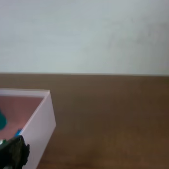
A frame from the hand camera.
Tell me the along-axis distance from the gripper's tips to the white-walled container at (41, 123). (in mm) 159 millimeters.
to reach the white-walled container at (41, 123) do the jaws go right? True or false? False.
